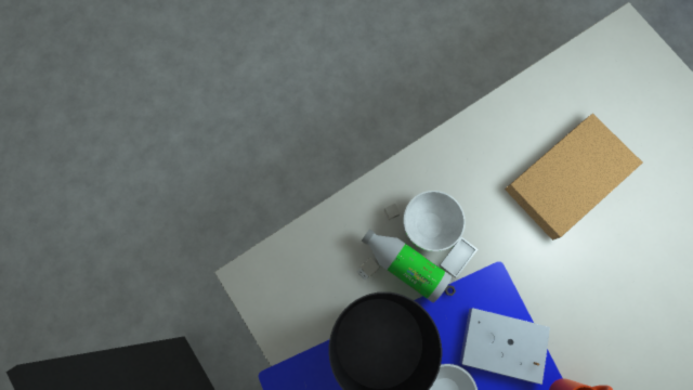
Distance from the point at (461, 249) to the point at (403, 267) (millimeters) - 149 mm
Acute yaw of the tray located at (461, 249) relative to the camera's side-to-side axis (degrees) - 51°
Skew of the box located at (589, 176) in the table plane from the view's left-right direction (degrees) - 40°
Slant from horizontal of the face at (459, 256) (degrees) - 0°
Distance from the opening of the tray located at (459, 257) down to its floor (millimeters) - 8 mm
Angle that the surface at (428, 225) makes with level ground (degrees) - 0°
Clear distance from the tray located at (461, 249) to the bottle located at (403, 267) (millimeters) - 15 mm
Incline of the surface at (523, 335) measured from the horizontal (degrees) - 0°
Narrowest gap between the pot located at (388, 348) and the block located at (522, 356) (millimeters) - 73 mm
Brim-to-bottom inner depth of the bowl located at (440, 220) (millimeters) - 59 mm
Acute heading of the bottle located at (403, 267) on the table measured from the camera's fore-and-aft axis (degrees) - 54°
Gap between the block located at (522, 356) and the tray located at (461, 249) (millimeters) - 65 mm
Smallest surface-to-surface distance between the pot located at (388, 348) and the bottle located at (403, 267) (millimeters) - 34 mm
